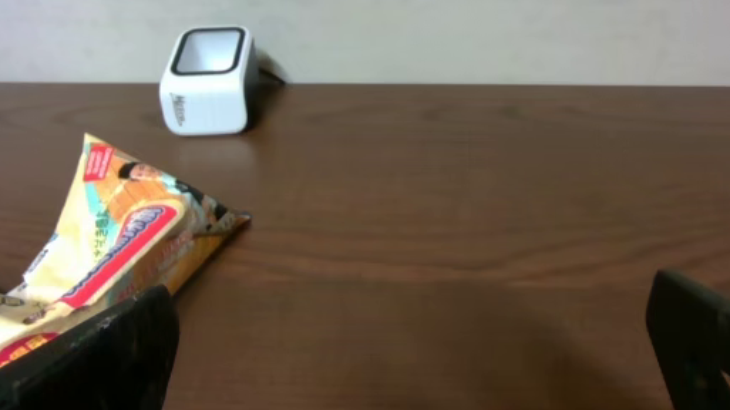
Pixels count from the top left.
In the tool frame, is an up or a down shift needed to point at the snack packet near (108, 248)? It's down.
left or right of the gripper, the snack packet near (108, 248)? The answer is left.
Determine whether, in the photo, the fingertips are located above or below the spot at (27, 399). The fingertips appear above the spot at (27, 399) in the photo.
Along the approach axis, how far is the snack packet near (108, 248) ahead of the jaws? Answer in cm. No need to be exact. 16 centimeters in the pointing direction.
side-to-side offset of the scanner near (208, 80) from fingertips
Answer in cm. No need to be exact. Something like 20 centimeters left.
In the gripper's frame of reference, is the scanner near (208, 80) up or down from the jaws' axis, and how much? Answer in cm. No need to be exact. Shift 6 centimeters down.
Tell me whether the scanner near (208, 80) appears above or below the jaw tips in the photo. In the photo, the scanner near (208, 80) is above the jaw tips.
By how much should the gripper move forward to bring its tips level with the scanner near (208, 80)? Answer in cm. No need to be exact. Something like 38 centimeters.
